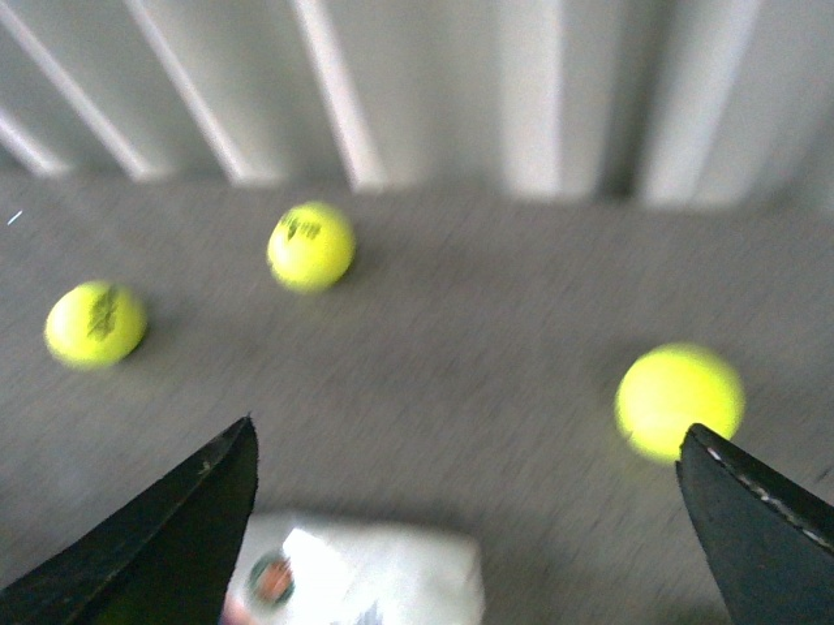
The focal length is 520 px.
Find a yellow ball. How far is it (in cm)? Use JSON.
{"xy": [310, 248], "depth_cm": 42.0}
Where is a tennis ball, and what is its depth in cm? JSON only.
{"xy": [97, 324], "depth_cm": 41.7}
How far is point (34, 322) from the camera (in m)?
0.51
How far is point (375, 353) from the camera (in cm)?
42.0
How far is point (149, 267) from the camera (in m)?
0.53
